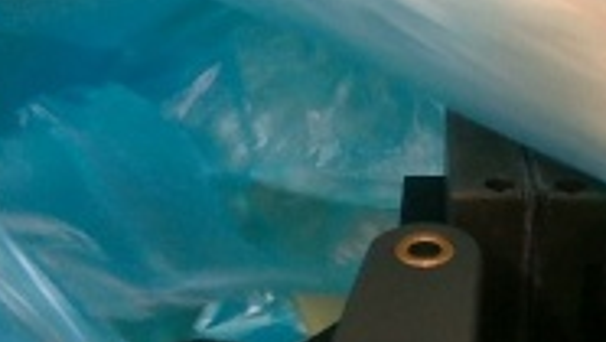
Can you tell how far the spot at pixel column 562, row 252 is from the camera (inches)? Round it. 3 inches.
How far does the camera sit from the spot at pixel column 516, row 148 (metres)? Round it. 0.09 metres.
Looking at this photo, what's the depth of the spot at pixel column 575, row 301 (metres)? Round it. 0.08 metres.
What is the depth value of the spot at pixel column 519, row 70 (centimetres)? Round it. 9 centimetres.
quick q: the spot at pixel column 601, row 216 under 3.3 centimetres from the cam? No.
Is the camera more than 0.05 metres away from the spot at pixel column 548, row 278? Yes.
